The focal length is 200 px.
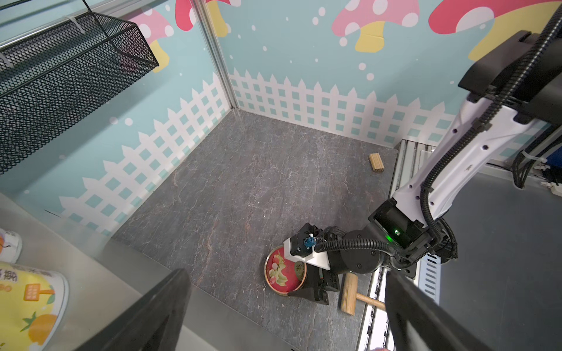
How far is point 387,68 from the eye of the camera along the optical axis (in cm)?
54.2

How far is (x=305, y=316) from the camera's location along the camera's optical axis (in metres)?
0.420

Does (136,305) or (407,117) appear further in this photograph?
(407,117)

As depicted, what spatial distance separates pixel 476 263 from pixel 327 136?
504 mm

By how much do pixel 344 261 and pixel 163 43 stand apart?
0.757m

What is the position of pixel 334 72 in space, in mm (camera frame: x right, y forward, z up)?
(156, 619, 285)

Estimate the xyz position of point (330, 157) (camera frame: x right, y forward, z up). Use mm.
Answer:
(157, 671, 38)

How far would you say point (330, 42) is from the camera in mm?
564

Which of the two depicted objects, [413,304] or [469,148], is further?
[469,148]

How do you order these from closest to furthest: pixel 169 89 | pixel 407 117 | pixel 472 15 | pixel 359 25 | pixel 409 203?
1. pixel 409 203
2. pixel 472 15
3. pixel 359 25
4. pixel 407 117
5. pixel 169 89

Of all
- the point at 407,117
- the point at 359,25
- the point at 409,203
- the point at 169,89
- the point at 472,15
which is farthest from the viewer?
the point at 169,89

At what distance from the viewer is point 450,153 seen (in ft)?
0.842

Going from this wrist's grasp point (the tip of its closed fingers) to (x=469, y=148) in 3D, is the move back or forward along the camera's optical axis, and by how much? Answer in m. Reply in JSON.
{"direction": "forward", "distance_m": 0.150}

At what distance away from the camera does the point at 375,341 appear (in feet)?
1.262

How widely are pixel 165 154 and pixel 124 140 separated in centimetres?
13.9

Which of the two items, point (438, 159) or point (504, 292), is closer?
point (438, 159)

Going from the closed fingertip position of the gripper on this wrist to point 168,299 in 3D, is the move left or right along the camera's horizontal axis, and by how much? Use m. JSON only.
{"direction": "left", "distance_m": 0.046}

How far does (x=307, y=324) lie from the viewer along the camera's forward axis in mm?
413

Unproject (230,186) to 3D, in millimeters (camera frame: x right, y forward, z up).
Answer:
(-180, 651, -53)

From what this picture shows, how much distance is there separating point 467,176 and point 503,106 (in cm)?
8.6

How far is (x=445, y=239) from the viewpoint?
464 millimetres

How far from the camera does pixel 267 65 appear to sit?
72.0 cm

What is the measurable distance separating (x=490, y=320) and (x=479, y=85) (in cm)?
43.4

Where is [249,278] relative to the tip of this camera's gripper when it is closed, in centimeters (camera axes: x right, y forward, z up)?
(-8.4, 38.5, -19.8)

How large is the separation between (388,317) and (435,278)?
0.468 metres

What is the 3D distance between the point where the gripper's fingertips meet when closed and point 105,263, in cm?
18.9

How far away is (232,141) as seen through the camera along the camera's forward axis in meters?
0.780
